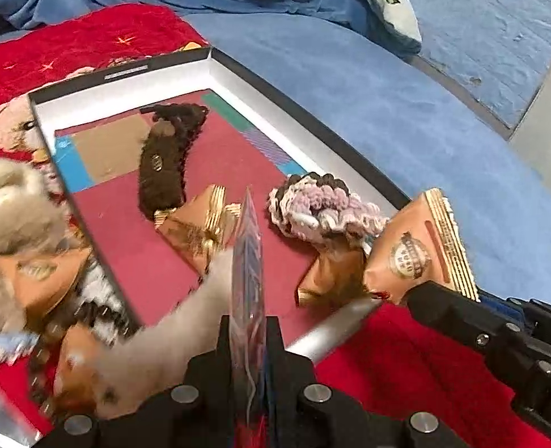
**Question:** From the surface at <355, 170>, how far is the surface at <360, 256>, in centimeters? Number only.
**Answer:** 11.0

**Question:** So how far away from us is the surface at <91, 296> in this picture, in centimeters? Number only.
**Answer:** 17.2

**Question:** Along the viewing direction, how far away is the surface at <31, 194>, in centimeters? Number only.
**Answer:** 15.8

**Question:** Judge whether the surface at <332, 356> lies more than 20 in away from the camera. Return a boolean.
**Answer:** false

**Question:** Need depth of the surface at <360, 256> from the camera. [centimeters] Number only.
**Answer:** 20.0

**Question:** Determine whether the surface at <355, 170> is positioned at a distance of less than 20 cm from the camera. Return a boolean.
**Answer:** false

